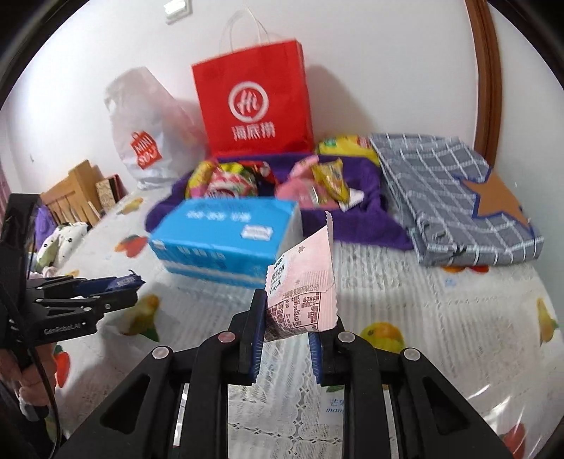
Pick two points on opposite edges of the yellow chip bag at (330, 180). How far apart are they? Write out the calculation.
Real span ≈ 5.2 cm
Endpoints: (326, 162), (334, 199)
Span in the image = √((334 - 326)² + (199 - 162)²) = 38 px
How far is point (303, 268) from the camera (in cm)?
9.0
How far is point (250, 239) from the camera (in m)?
0.18
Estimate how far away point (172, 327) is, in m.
0.18
